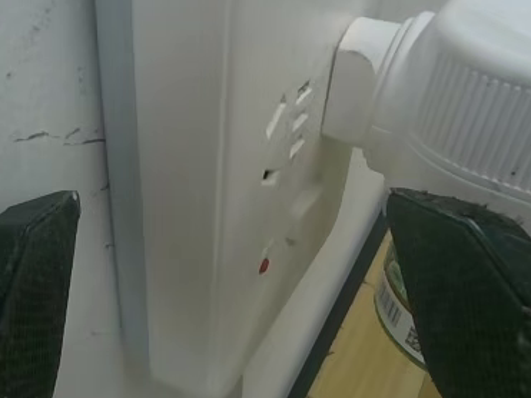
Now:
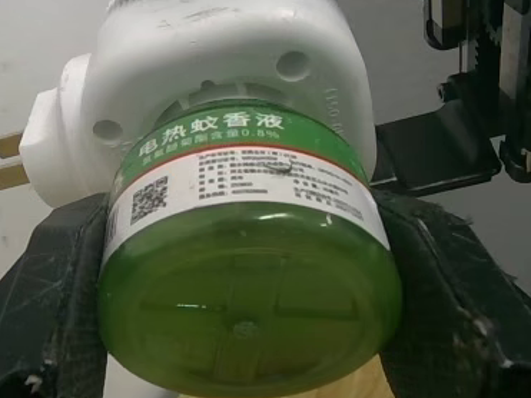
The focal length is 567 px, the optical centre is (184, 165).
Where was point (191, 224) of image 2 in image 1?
moved
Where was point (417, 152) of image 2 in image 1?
out of view
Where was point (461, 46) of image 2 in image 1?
out of view
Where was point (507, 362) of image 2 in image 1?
on the gripper
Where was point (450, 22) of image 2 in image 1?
out of view
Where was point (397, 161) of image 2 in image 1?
out of view
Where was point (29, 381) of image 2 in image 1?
on the gripper
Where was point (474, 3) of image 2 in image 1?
out of view
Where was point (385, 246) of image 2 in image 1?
on the gripper
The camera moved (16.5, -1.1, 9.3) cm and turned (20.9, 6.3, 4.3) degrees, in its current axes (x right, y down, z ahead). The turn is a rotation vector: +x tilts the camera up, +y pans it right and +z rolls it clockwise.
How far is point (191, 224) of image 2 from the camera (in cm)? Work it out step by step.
Same point in image 1: it moved, so can't triangulate
Estimated depth ~ 6.9 cm
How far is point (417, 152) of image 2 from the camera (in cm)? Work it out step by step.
Same point in image 1: out of view, so can't triangulate
Estimated depth ~ 13.3 cm
